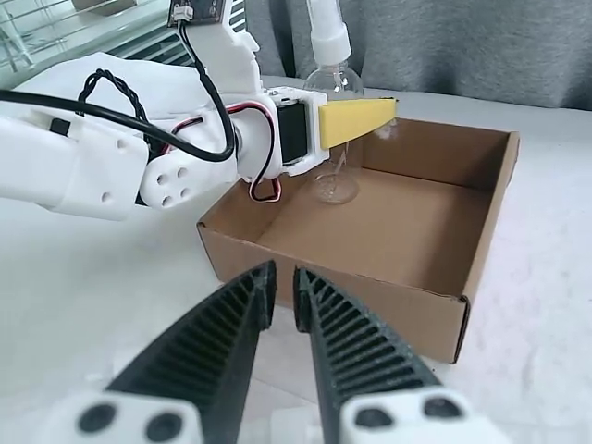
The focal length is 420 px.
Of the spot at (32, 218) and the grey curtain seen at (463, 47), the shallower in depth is the spot at (32, 218).
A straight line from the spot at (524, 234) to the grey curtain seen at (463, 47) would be two hundred twenty-six millimetres long.
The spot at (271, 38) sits five hundred thirty-seven millimetres from the camera.
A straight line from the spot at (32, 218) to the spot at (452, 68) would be four hundred thirty-seven millimetres long.
